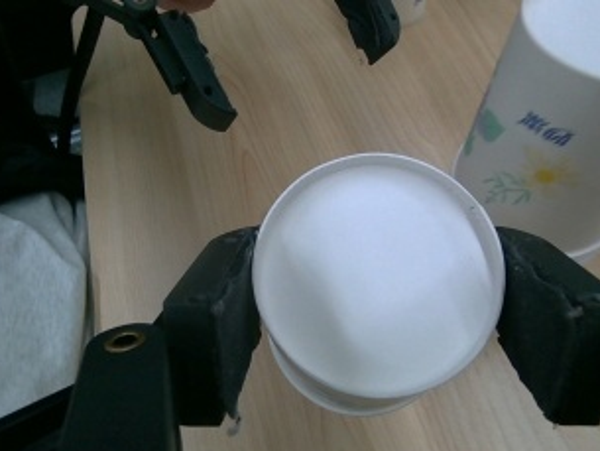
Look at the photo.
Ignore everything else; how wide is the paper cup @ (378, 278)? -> 5.1cm
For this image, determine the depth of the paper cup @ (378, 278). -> 9.0cm
